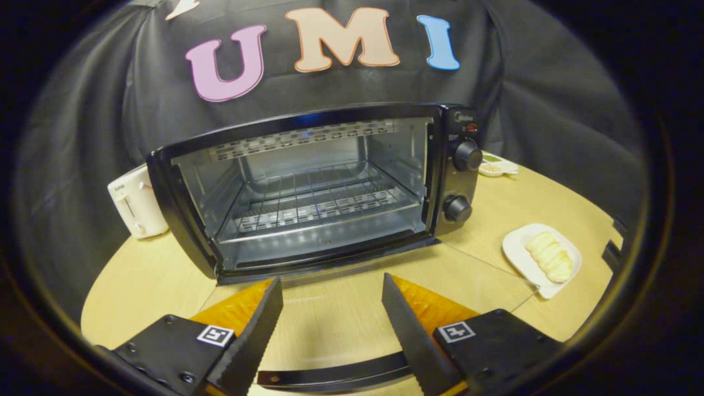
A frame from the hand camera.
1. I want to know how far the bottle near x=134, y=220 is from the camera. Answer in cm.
Not in the image.
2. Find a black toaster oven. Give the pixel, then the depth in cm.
x=312, y=182, 38.4 centimeters
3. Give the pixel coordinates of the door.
x=332, y=311
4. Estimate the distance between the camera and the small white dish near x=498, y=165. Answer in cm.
51.3
